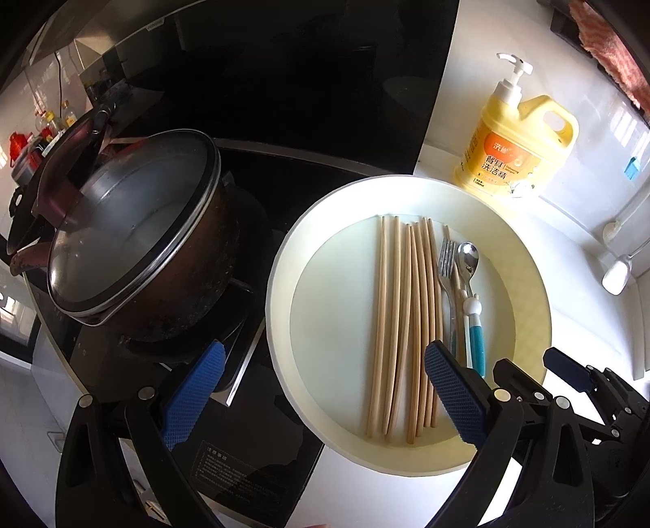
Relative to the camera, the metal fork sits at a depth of 26.4cm.
